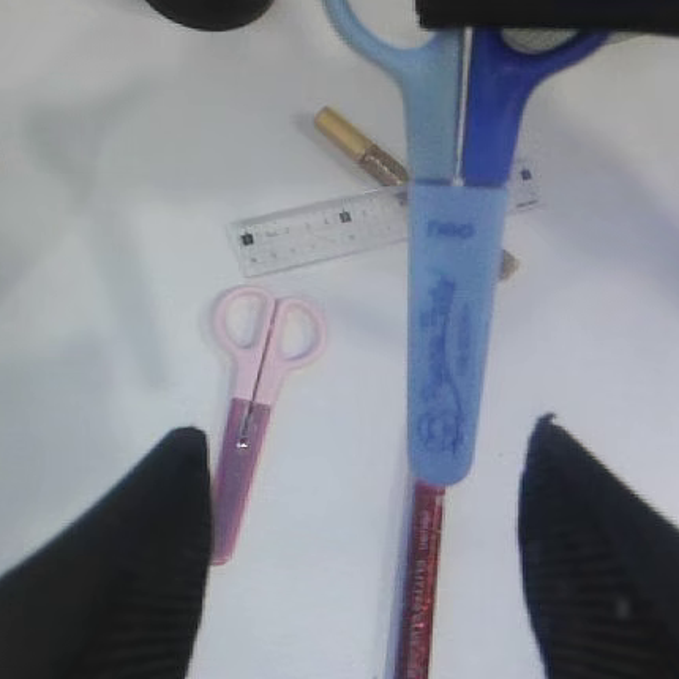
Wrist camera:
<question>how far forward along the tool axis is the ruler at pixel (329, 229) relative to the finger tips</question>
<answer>26.0cm</answer>
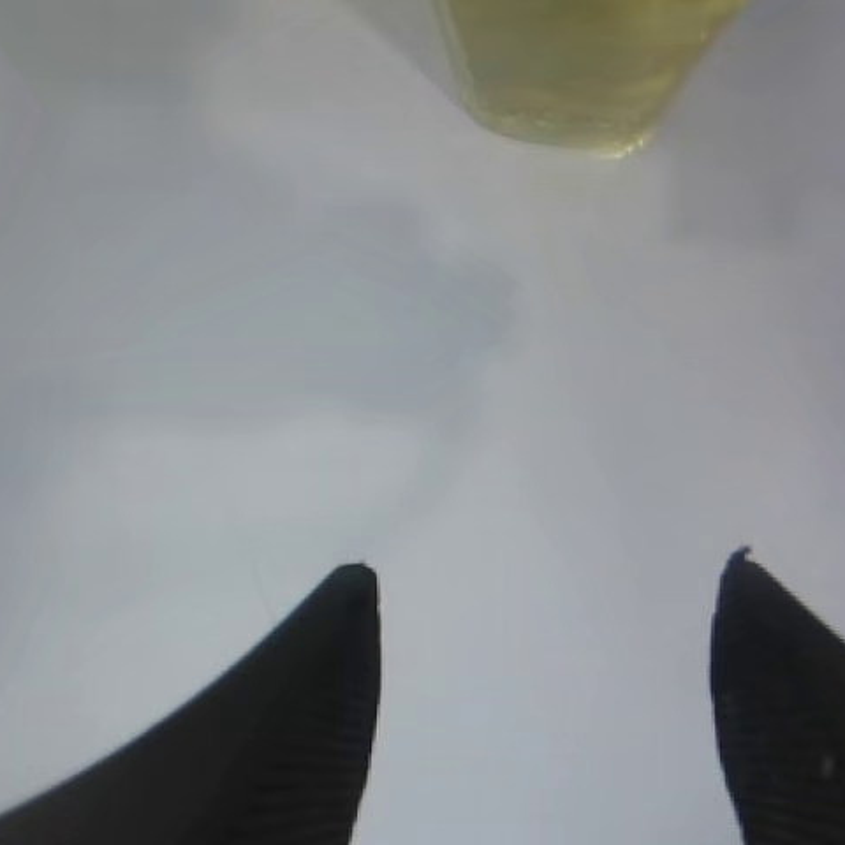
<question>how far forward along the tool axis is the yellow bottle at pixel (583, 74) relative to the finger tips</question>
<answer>8.8cm</answer>
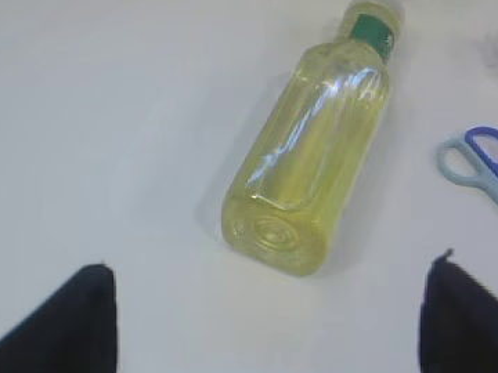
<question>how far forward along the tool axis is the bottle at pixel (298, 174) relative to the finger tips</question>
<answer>22.5cm</answer>
